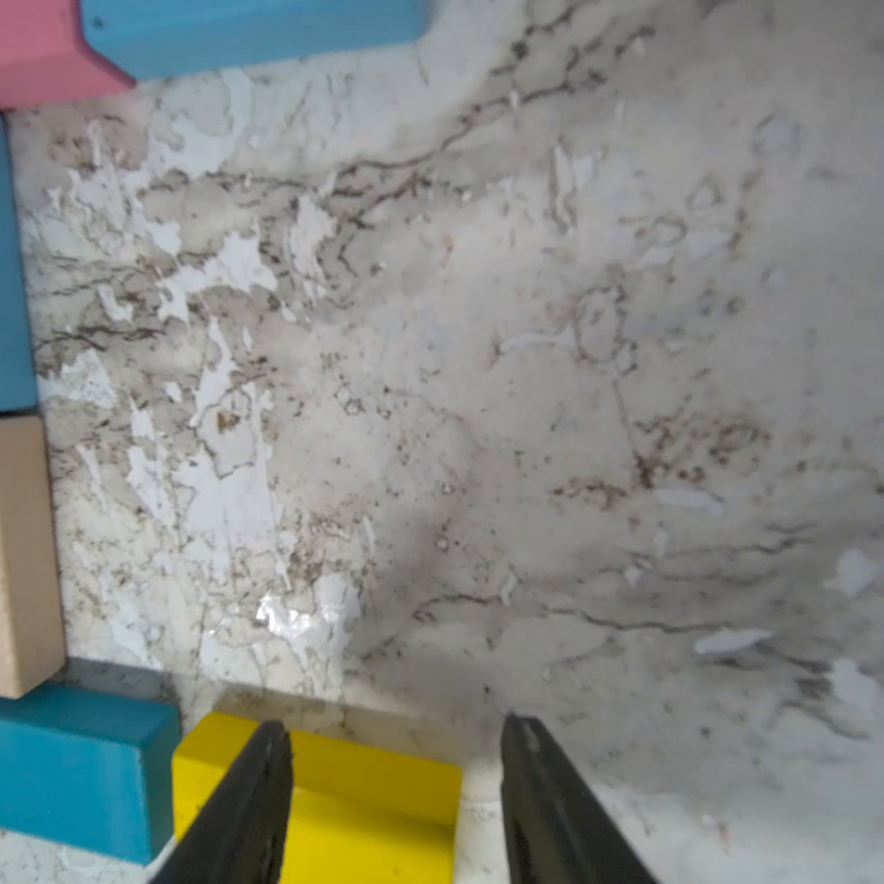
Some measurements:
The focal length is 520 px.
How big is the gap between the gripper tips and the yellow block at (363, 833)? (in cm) 1.7
